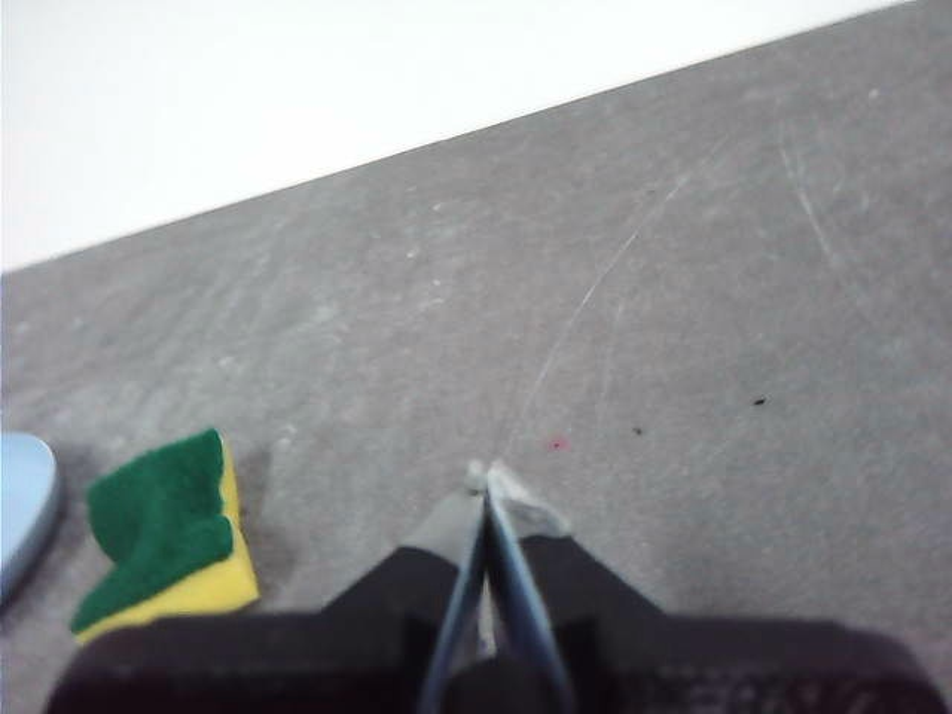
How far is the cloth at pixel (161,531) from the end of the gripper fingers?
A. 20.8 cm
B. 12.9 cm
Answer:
A. 20.8 cm
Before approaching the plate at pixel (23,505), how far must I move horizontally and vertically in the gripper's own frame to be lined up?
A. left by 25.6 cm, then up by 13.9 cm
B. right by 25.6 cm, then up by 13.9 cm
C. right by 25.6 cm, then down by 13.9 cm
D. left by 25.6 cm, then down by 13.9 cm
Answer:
D. left by 25.6 cm, then down by 13.9 cm
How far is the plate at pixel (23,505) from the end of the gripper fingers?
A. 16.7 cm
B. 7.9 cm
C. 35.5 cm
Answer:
C. 35.5 cm
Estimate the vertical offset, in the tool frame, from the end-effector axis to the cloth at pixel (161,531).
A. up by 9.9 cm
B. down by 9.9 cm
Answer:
B. down by 9.9 cm
